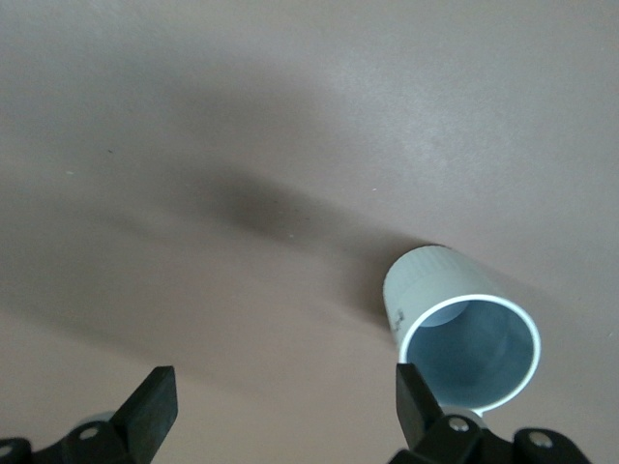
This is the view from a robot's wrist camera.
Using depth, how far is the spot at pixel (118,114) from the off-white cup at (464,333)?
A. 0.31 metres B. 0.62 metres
A
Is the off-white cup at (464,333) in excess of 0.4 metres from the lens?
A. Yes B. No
B
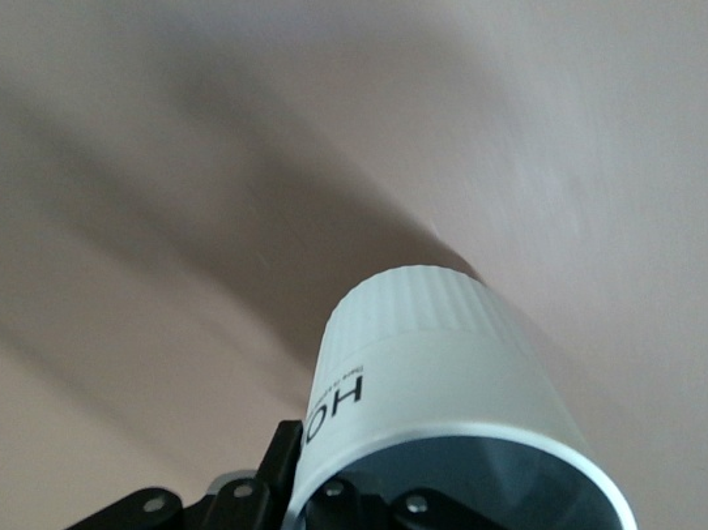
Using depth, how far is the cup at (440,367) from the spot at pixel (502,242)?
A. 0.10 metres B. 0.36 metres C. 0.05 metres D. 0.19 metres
A
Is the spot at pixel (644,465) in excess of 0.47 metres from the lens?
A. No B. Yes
A
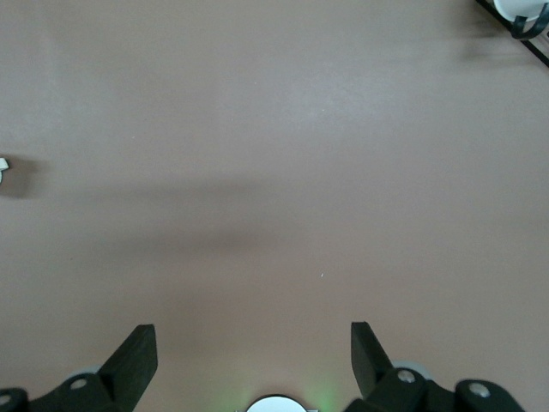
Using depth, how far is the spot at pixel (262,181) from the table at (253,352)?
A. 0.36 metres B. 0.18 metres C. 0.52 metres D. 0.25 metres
A
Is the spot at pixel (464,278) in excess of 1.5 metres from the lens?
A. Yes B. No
B
